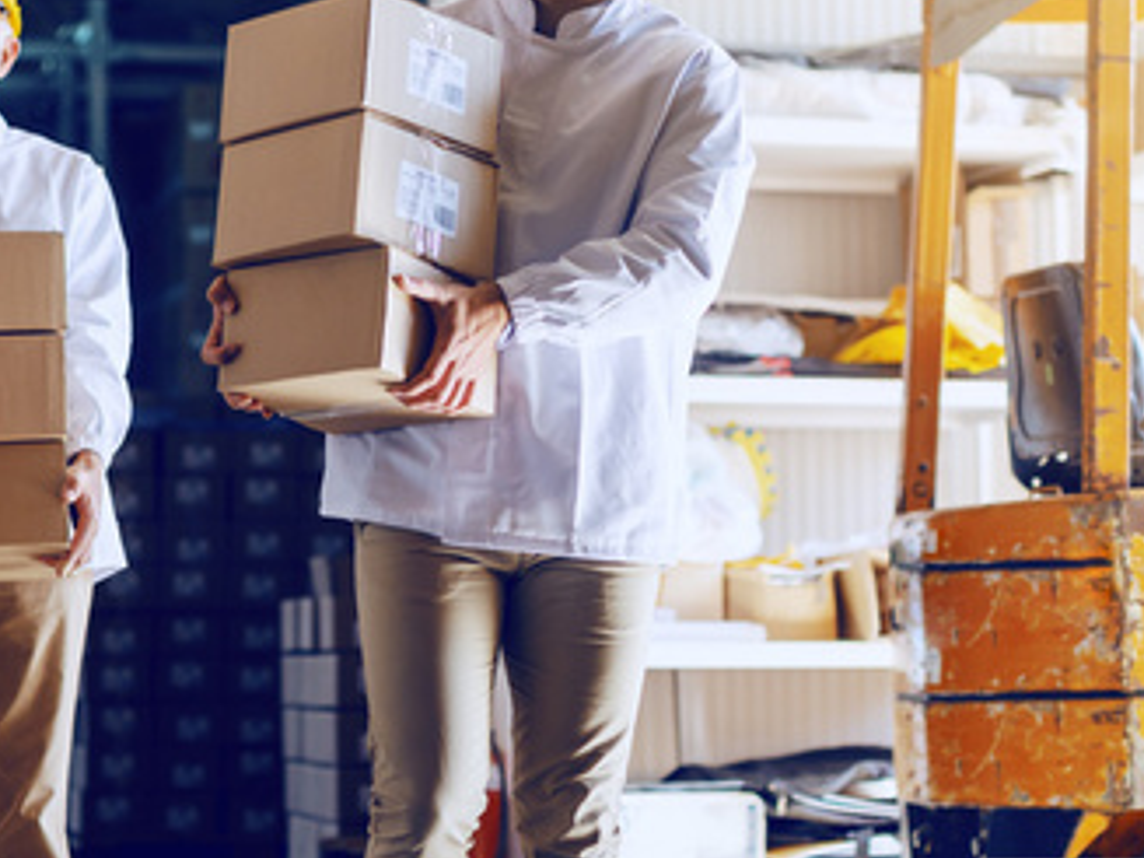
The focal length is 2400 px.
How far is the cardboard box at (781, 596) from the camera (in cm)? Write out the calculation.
Edge pixels: (726, 600), (836, 600)
True size ≈ 31.3 cm
Apparent size = 836 − 726 = 110 px
Distance from the camera = focal length × true size / apparent size = 2400 × 31.3 / 110 = 682.9 cm
